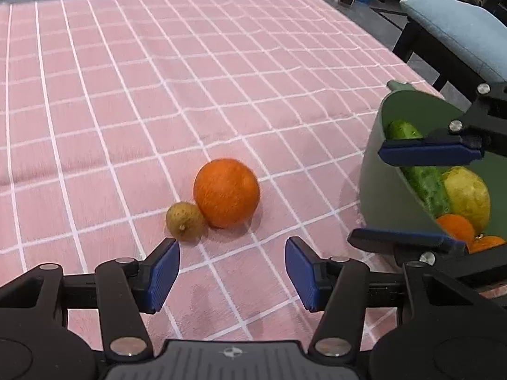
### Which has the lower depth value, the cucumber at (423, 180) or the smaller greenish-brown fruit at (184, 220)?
the smaller greenish-brown fruit

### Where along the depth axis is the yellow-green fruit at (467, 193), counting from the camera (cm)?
~25.1 cm

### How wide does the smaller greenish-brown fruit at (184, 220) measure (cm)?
~2.4 cm

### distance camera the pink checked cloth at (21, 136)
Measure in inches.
~9.9 in

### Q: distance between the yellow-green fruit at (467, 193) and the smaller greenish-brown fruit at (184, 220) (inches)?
~9.3 in

